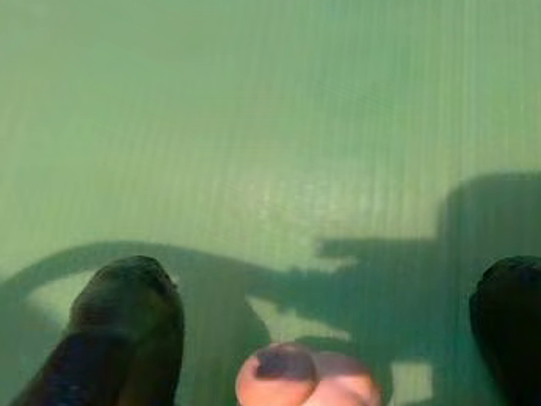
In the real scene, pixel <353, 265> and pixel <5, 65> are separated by 9.8 cm, point to point.
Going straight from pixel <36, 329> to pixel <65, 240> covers 1.8 cm.
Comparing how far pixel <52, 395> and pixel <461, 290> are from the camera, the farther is pixel <461, 290>.
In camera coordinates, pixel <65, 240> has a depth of 12.6 cm.
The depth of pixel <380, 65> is 12.6 cm.
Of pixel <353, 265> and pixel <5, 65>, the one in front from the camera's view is pixel <353, 265>.
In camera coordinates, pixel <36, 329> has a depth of 12.0 cm.
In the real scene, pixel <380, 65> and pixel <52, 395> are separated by 8.8 cm, point to point.
